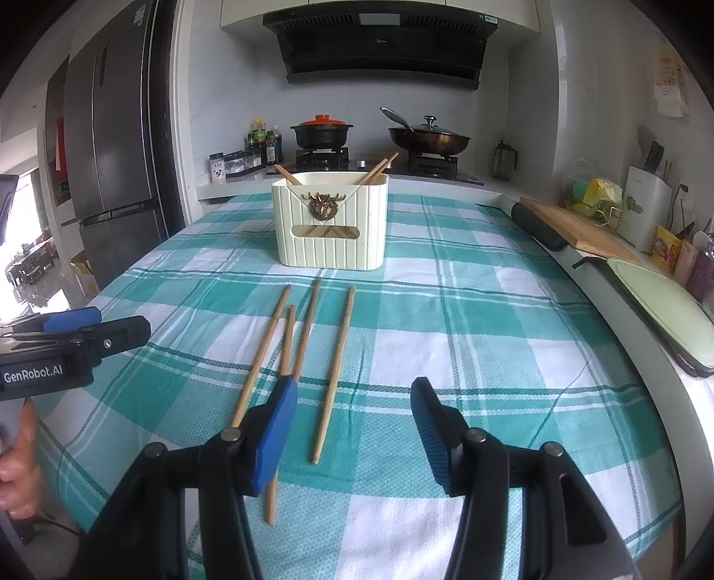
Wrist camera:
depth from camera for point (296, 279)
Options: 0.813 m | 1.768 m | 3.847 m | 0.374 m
0.374 m

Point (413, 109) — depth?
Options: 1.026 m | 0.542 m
1.026 m

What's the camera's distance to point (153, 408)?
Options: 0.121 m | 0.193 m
0.193 m

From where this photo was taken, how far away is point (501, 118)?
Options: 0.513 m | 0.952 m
0.952 m

